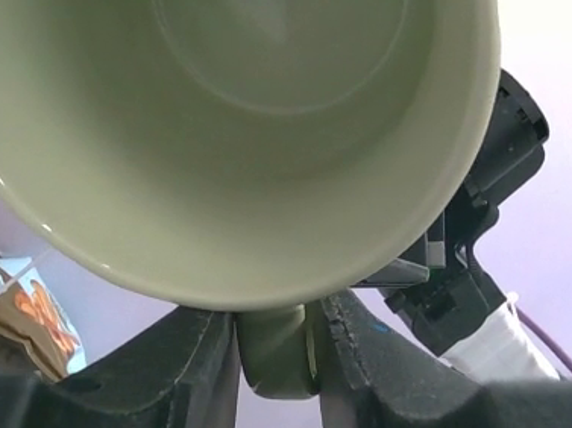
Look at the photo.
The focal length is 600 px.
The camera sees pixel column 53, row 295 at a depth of 79 cm.
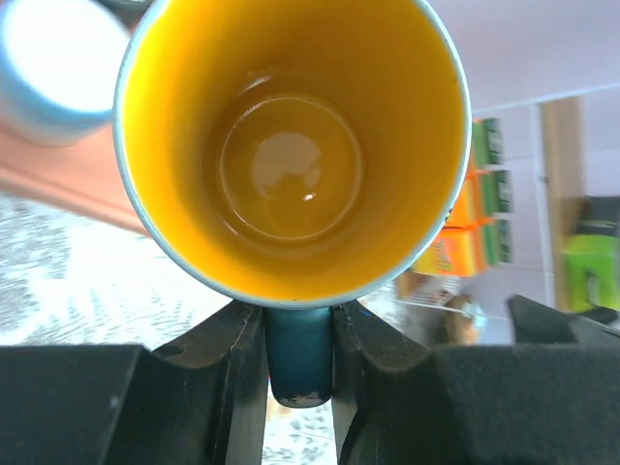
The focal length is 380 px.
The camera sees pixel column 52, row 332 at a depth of 32 cm.
